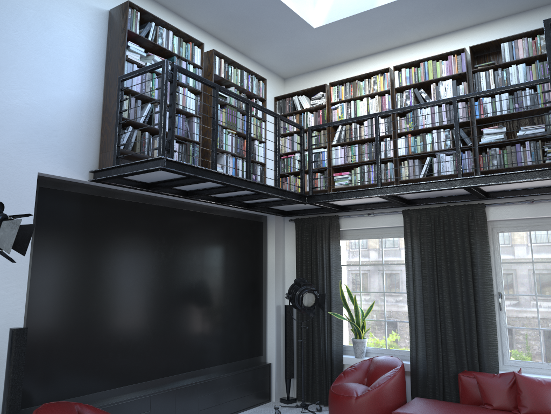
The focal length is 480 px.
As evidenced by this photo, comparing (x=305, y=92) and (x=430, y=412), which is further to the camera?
(x=305, y=92)

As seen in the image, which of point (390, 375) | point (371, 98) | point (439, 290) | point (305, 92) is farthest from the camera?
point (305, 92)

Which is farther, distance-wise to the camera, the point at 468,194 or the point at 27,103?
the point at 468,194

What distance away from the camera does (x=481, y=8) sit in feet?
17.5

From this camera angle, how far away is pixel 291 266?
6.65 metres

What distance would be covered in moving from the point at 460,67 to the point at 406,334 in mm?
3192

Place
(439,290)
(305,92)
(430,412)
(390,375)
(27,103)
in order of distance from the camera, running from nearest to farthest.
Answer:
(27,103)
(430,412)
(390,375)
(439,290)
(305,92)

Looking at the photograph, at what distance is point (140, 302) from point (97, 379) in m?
0.79

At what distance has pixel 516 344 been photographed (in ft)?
16.6

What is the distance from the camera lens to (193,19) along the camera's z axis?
18.2 ft

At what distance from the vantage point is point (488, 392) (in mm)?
4499

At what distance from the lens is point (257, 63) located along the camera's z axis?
6.67 metres

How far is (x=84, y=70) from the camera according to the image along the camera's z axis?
4.37 meters

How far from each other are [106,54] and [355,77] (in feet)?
10.3

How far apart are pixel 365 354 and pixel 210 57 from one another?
160 inches

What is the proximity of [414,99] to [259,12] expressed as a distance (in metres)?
2.09

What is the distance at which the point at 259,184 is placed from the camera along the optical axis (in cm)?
482

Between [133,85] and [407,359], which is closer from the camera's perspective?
[133,85]

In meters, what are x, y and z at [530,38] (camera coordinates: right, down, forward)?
(2.71, -1.59, 5.06)

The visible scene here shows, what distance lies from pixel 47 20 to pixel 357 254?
4.39m

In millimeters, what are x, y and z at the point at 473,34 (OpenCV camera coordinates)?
(2362, -1827, 5681)

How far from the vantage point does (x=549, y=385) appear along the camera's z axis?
4282 mm

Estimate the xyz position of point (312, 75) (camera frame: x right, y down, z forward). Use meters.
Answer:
(0.54, -1.63, 6.94)
